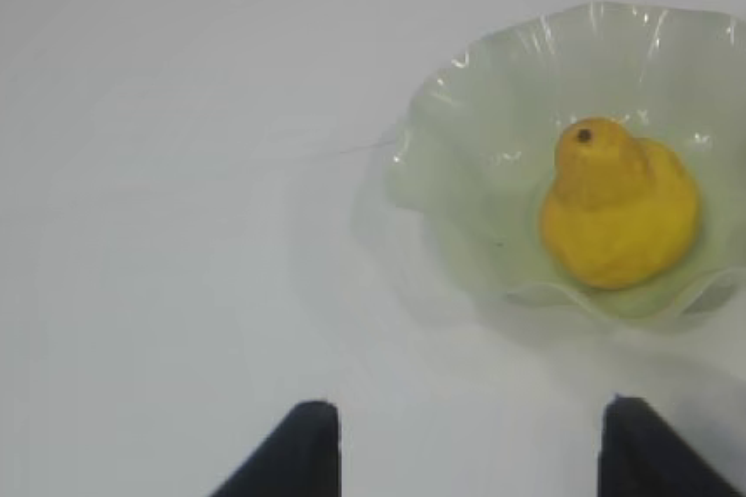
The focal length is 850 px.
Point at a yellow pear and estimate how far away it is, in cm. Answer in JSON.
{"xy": [617, 203], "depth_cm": 37.4}
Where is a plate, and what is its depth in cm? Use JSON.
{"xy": [469, 133], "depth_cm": 46.5}
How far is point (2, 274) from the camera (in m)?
0.481
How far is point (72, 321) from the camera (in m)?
0.450
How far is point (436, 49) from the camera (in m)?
0.570
